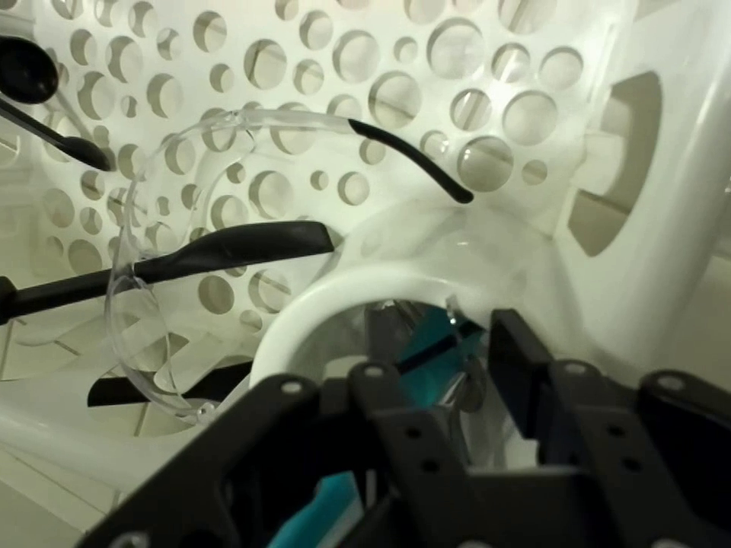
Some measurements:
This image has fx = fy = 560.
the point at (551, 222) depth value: 25.7 cm.
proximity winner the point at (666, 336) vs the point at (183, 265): The point at (666, 336).
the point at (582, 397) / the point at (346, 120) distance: 19.2 cm.
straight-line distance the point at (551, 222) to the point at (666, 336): 10.0 cm.
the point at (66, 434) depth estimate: 23.2 cm.
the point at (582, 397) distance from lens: 11.4 cm.
